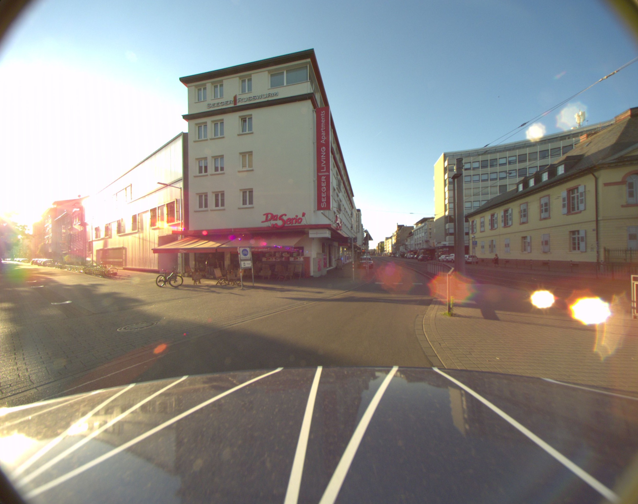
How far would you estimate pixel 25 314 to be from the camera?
24.5 feet

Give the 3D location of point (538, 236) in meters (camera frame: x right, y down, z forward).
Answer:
(25.36, -2.14, 26.00)

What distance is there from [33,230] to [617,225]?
6178 cm

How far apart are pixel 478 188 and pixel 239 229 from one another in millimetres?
59830

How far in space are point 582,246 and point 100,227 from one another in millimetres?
60084

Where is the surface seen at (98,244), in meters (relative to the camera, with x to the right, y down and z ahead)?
(-35.28, -1.66, 35.57)

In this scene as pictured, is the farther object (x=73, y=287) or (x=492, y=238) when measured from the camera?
(x=492, y=238)

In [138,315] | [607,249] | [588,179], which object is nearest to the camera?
[138,315]

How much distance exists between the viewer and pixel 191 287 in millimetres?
13130

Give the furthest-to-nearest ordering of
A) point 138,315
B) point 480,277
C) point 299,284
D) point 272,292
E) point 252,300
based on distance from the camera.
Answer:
point 480,277 → point 299,284 → point 272,292 → point 252,300 → point 138,315

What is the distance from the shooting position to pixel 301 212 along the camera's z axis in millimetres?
15956

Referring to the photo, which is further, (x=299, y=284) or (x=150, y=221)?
(x=150, y=221)

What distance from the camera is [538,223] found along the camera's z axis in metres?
26.0

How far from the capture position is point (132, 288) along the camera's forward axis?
13682 mm

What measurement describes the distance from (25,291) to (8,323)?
34.2 ft

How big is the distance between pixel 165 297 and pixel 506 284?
16.6 metres

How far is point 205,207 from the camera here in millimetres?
18300

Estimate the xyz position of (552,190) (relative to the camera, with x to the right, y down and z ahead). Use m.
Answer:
(24.81, -6.85, 23.88)

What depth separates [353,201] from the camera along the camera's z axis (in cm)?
5665

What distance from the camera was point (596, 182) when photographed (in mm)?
19210

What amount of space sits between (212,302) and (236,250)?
5.11 m

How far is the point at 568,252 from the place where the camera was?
72.4ft

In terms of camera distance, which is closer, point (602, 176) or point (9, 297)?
point (9, 297)
